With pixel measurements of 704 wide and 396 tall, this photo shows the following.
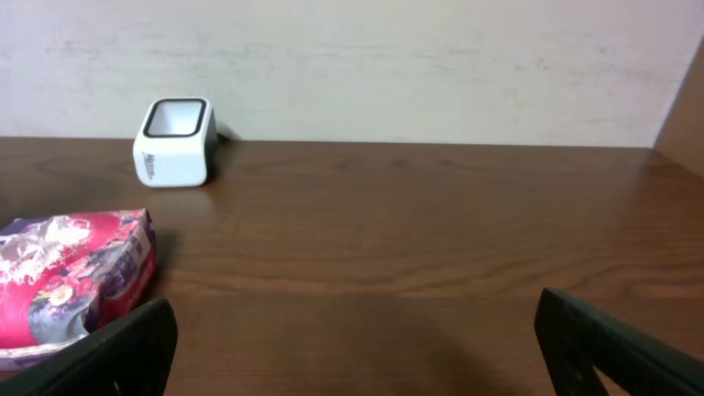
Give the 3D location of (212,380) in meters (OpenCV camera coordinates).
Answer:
(-0.094, 0.126, 0.244)

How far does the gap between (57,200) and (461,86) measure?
1.876 feet

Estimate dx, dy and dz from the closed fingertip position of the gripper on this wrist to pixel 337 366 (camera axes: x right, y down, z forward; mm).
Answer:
(-8, 87, 159)

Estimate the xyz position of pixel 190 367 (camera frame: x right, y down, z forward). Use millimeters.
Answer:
(-112, 121, 251)

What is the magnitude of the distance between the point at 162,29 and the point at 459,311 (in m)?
0.534

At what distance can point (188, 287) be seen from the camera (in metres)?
0.316

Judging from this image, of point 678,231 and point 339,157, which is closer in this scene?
point 678,231

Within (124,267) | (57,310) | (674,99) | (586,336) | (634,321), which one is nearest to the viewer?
(586,336)

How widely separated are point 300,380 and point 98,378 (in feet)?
0.662

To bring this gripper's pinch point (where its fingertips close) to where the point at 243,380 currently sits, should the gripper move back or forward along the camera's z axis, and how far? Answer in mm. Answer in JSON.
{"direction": "forward", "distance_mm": 150}

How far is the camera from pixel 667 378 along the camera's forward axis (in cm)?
5.7

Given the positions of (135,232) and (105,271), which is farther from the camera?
(135,232)

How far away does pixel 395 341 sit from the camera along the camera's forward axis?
27.2cm

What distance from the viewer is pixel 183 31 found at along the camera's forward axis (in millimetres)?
508

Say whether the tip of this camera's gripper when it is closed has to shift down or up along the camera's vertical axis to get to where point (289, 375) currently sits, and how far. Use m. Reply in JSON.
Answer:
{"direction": "down", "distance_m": 0.090}

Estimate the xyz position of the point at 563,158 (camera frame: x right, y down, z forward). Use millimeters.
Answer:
(340, -59, 560)

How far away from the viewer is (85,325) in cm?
23.9

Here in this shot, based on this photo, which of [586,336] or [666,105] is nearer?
[586,336]

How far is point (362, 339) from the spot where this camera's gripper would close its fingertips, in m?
0.194

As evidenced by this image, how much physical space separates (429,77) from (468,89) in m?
0.065

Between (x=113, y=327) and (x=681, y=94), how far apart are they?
0.773m

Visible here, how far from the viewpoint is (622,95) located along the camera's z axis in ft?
1.847

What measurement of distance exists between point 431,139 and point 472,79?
0.110m

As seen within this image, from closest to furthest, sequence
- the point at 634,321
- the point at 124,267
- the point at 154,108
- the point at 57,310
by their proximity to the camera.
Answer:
the point at 57,310 < the point at 124,267 < the point at 634,321 < the point at 154,108

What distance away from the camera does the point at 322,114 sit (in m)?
0.575

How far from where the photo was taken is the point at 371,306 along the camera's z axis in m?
0.302

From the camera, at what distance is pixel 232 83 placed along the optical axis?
1.792 ft
